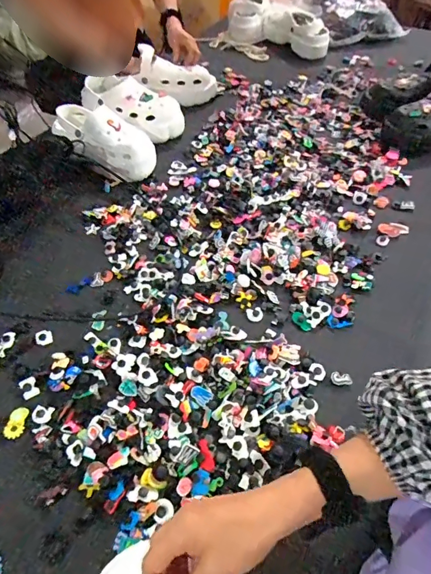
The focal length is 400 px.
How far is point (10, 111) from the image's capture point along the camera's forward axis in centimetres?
86.0

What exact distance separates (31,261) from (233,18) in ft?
3.184

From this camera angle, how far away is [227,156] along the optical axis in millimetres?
870

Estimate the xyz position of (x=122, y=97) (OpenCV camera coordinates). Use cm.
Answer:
(-20.9, -42.4, 89.0)

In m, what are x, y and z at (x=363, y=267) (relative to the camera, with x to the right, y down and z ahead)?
(0.253, -0.034, 0.680)

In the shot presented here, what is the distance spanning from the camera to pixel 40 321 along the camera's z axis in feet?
2.044

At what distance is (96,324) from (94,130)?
413mm

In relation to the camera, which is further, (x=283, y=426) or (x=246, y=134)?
(x=246, y=134)

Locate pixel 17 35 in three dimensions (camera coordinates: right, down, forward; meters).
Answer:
(-0.977, -1.244, 1.963)

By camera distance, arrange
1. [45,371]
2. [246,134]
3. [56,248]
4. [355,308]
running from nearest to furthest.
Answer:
1. [45,371]
2. [355,308]
3. [56,248]
4. [246,134]

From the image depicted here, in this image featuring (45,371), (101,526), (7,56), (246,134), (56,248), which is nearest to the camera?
(101,526)

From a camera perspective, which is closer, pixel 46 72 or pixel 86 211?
pixel 86 211

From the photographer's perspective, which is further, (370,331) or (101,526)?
(370,331)

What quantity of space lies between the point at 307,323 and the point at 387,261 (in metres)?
0.210

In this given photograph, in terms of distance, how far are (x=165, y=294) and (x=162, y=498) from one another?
297mm

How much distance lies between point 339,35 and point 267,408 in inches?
46.50

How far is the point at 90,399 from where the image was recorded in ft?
1.761

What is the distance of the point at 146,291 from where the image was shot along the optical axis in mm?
651

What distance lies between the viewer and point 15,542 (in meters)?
0.445

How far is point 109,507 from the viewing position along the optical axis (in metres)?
0.457

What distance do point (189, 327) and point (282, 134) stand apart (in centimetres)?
55.2

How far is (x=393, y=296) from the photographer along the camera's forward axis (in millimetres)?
644

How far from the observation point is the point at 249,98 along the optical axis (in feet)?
3.346
